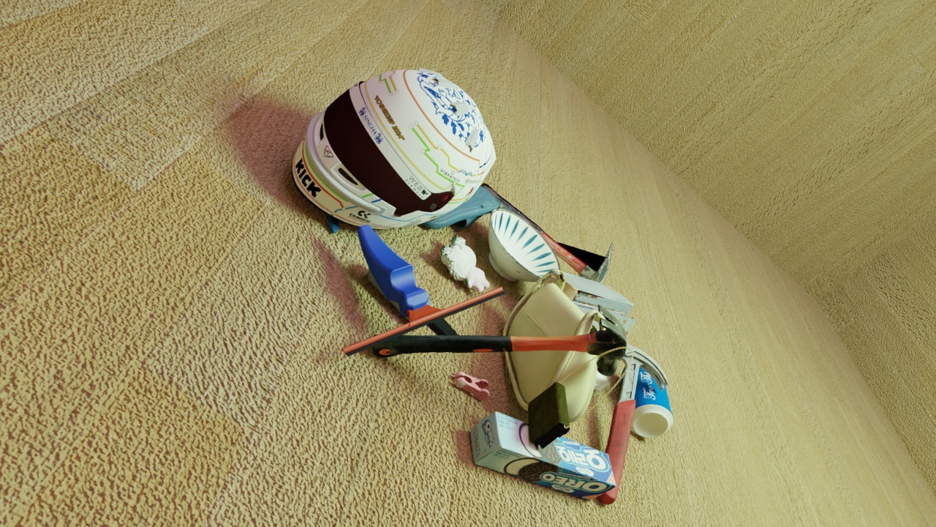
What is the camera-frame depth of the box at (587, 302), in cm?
123.0
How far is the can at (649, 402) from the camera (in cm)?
124.0
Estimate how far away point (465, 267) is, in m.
1.133
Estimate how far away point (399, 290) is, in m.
0.952
